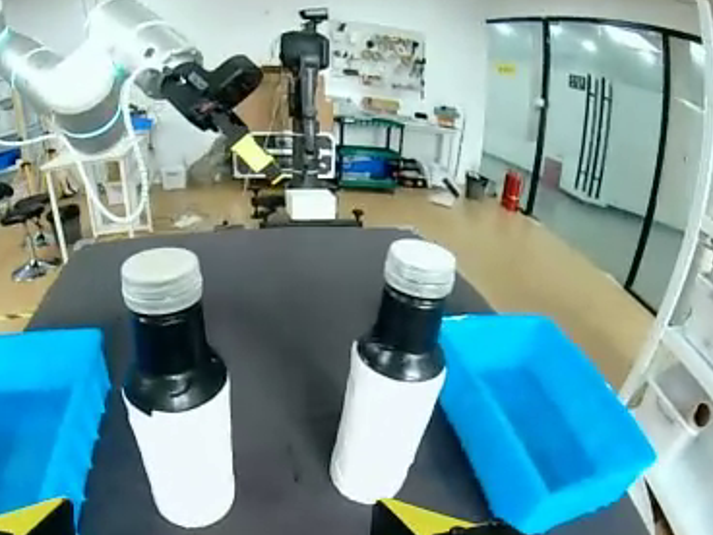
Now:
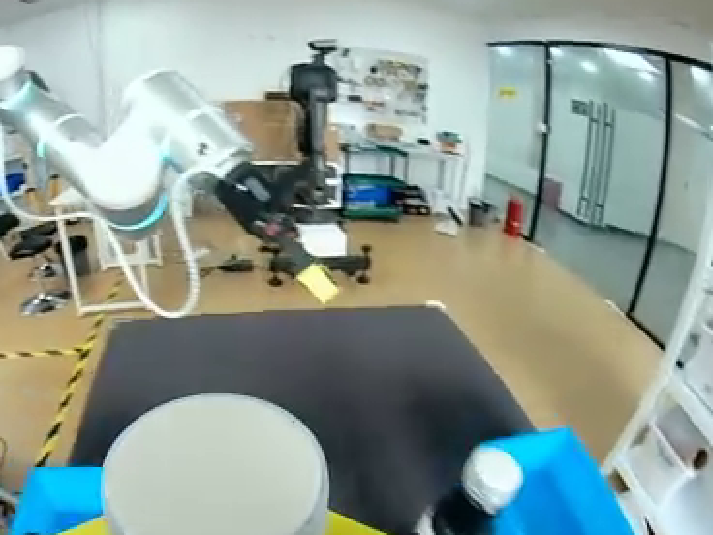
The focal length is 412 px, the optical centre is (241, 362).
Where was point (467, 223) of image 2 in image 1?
[464, 196]
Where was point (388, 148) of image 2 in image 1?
[384, 120]
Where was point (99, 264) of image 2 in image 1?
[91, 232]
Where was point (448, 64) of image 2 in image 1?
[445, 41]
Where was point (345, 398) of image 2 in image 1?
[300, 295]
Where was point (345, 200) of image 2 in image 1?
[340, 171]
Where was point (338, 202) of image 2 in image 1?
[332, 172]
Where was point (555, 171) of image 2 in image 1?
[553, 148]
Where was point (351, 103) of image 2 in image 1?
[347, 77]
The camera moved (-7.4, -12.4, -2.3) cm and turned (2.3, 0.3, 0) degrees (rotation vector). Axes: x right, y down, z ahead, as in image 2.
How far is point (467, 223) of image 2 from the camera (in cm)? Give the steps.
In image 1: (464, 196)
Lens distortion: too large to triangulate
Estimated depth ≈ 374.4 cm
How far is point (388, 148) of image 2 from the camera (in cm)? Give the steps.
In image 1: (384, 120)
Lens distortion: too large to triangulate
Estimated depth ≈ 365.6 cm
